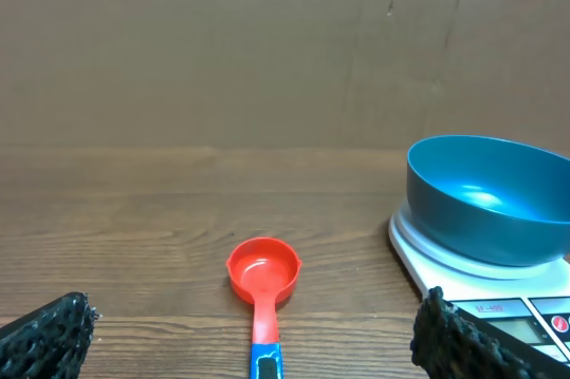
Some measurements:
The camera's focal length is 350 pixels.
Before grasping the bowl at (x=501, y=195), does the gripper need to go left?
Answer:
no
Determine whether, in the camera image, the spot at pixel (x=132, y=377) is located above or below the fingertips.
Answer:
below
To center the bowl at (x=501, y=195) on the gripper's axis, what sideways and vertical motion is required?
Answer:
27.0 cm right; 10.0 cm down
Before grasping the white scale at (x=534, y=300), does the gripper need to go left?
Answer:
no
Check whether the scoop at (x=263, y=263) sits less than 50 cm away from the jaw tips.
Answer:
yes
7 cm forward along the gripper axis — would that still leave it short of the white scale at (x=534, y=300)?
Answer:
yes
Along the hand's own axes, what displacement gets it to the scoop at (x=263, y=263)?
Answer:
0.5 cm right; 13.7 cm down; 19.6 cm forward
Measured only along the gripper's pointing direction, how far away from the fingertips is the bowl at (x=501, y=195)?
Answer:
around 26.8 cm
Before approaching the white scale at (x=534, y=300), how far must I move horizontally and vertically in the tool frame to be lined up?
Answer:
23.4 cm right; 13.8 cm down
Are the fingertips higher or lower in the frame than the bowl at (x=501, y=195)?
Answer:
lower
